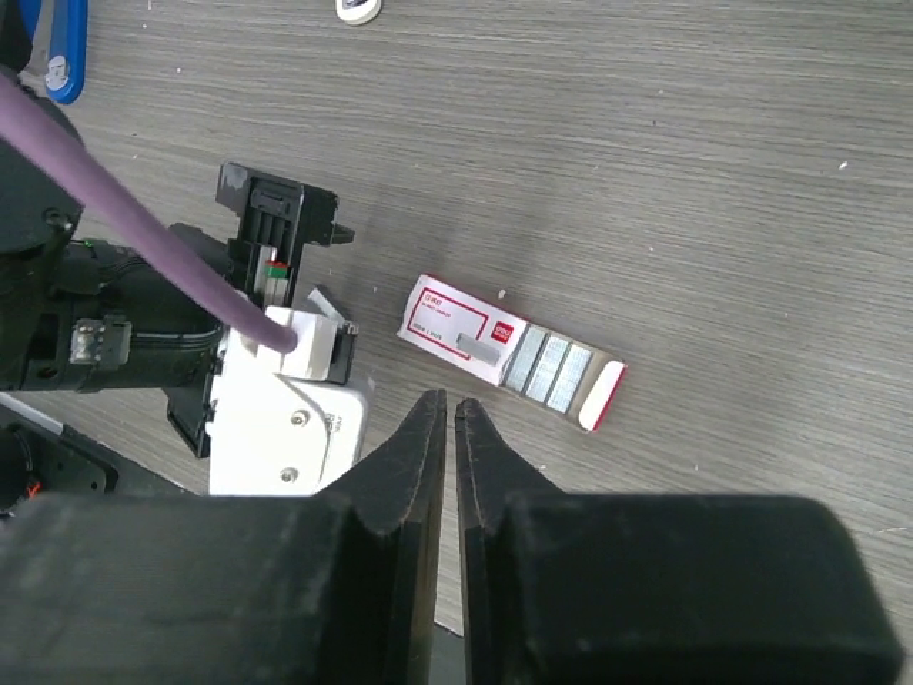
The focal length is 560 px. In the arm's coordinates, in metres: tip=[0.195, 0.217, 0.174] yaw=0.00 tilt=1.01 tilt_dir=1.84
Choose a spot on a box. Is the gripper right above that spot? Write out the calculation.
Box: pixel (539, 364)
Where the gripper would land: (566, 400)
Error right in the image ≈ -0.013 m
Error up in the image ≈ 0.018 m
Image right, in the arm's axes = (cos(yaw), sin(yaw)) = (cos(0.00), sin(0.00)) = (1.000, 0.000)
Image up, in the arm's axes = (-sin(yaw), cos(yaw)) = (0.000, 1.000)
Move = error right × image right + error up × image up = -0.013 × (1.000, 0.000) + 0.018 × (0.000, 1.000) = (-0.013, 0.018) m
New position = tip + move = (0.195, 0.217) + (-0.013, 0.018) = (0.182, 0.235) m
Length of the move = √((-0.013)² + 0.018²) = 0.022 m
Lined up (within 0.02 m)? 0.022 ≥ 0.02, so no
